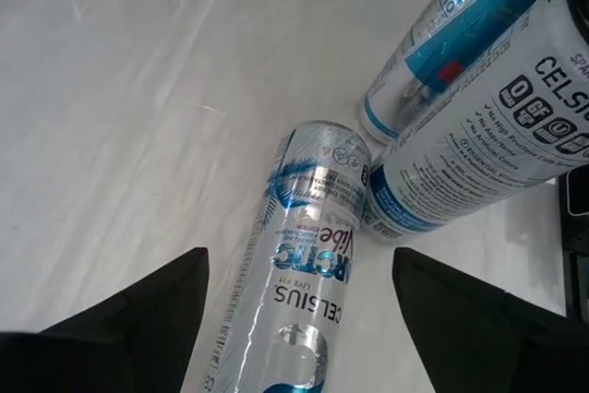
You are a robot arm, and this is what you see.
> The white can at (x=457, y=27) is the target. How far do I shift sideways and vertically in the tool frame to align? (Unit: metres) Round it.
Right: 0.09 metres, up: 0.08 metres.
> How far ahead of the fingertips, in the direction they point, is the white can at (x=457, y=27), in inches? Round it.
4 inches.
